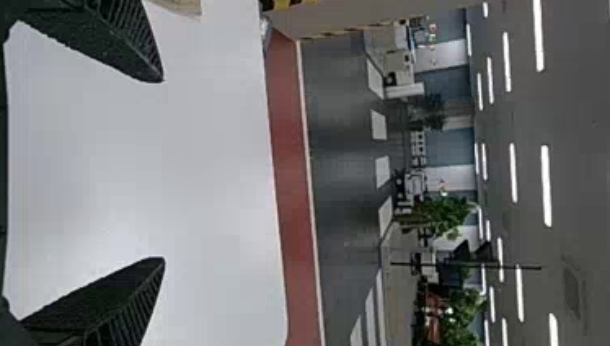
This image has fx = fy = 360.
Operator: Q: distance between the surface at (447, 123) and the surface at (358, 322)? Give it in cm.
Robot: The direct distance between the surface at (447, 123) and the surface at (358, 322) works out to 1109.5 cm.
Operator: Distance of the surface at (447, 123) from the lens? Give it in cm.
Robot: From where the picture was taken, the surface at (447, 123) is about 1374.1 cm away.
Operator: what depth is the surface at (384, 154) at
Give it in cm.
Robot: The camera is separated from the surface at (384, 154) by 759.7 cm.
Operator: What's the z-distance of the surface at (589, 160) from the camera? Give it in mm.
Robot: In camera coordinates, the surface at (589, 160) has a depth of 3936 mm.
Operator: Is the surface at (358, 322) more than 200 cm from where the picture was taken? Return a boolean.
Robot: True
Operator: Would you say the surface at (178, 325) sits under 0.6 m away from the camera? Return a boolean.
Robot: True
